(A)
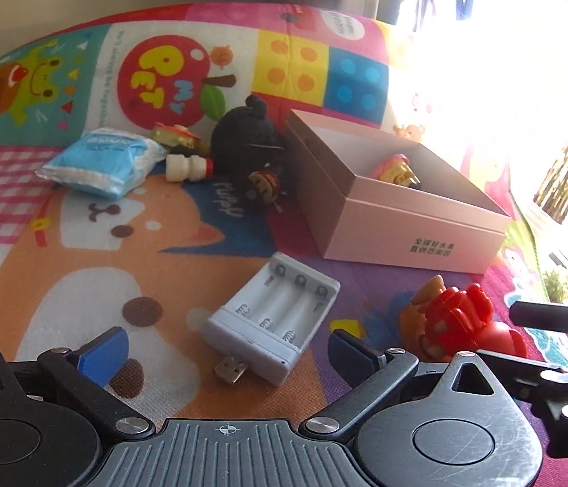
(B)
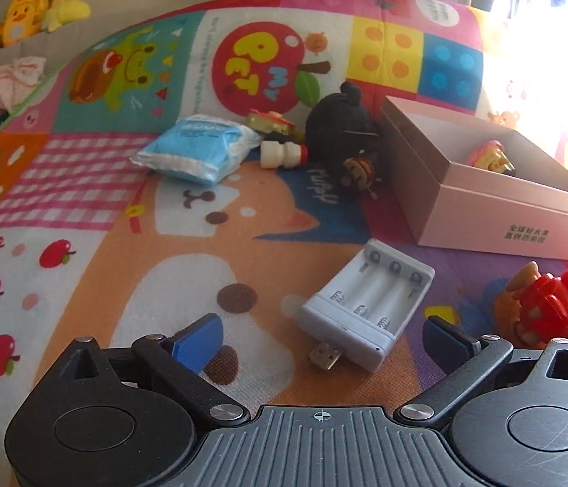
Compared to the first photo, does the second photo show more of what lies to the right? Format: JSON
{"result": "no"}
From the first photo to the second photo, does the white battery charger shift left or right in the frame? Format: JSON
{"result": "right"}
